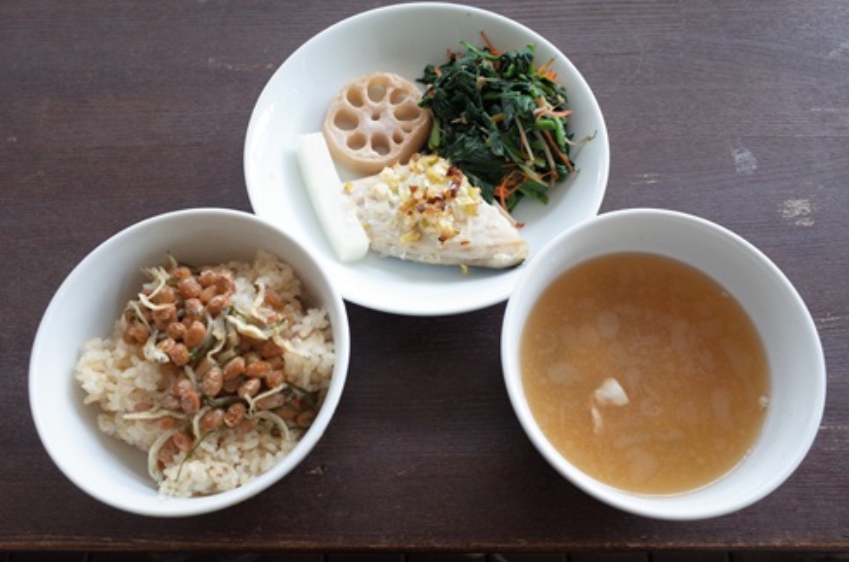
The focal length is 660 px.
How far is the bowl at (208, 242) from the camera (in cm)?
33.1
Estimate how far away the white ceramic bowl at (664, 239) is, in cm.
32.9
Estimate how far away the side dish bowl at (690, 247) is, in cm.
32.9
